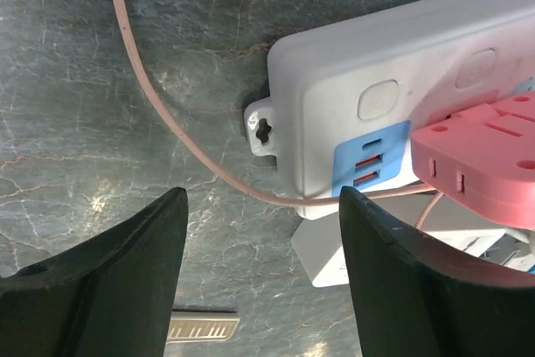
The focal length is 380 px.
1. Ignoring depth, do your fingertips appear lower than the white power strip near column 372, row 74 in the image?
Yes.
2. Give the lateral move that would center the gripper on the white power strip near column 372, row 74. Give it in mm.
I'd say 36 millimeters to the right.
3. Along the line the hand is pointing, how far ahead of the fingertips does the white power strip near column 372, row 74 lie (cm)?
The white power strip near column 372, row 74 is 1.5 centimeters ahead.
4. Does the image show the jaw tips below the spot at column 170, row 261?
No.
